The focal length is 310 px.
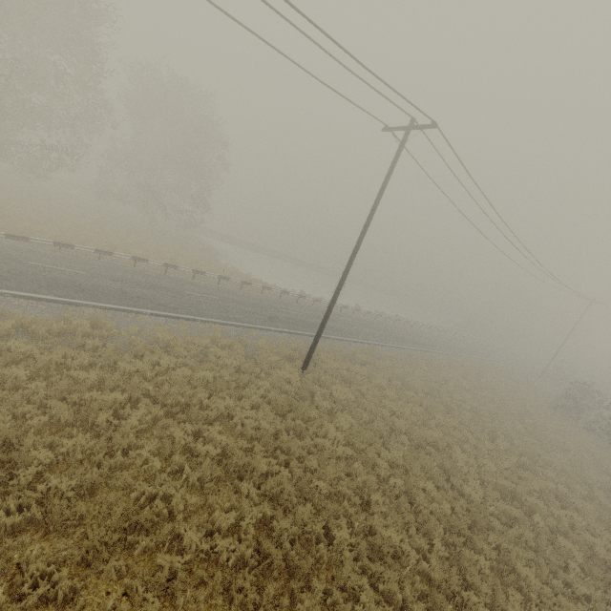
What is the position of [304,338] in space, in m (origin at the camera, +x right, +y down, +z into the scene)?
(-0.10, 2.20, 20.39)

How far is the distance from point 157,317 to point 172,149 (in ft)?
87.7

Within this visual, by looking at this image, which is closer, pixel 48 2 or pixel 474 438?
pixel 474 438

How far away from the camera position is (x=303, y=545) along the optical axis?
7.06m

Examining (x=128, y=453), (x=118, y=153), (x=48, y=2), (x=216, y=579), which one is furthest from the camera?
(x=118, y=153)

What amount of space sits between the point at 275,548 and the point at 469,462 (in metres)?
10.6

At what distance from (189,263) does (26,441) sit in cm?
2256

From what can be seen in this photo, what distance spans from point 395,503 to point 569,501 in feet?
30.5

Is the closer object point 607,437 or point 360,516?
point 360,516

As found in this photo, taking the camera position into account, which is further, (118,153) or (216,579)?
(118,153)

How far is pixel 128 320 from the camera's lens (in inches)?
534

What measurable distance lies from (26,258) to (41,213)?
12886 mm

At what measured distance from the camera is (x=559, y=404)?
27.4 m

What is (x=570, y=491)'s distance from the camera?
13.3 m

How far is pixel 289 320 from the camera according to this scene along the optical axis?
875 inches

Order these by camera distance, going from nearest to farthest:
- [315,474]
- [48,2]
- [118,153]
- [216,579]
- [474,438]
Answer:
[216,579]
[315,474]
[474,438]
[48,2]
[118,153]

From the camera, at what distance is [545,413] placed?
24828mm

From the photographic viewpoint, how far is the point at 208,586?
18.5ft

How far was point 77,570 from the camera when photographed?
16.9ft
